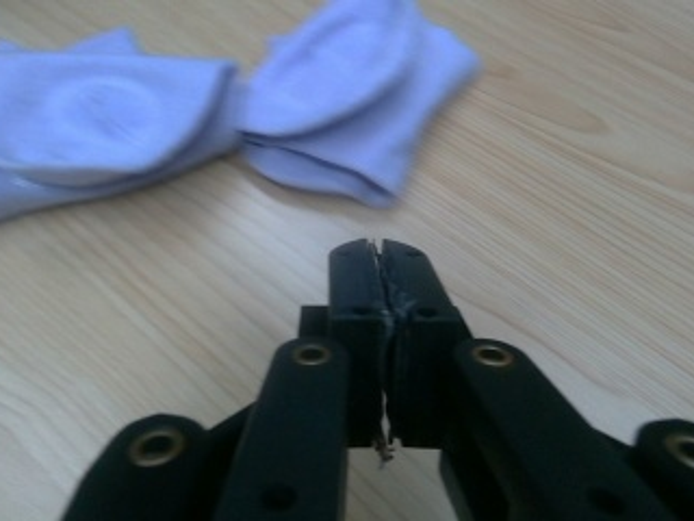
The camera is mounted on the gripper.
[request] Pick the nearer of the spot at pixel (87, 426) and the socks located at (161, 107).
[reply] The spot at pixel (87, 426)
[request] Estimate depth: the spot at pixel (599, 90).
[reply] 20.2 cm
[request] Tell me the distance between the socks located at (161, 107) and the spot at pixel (599, 90).
[reply] 17.6 cm
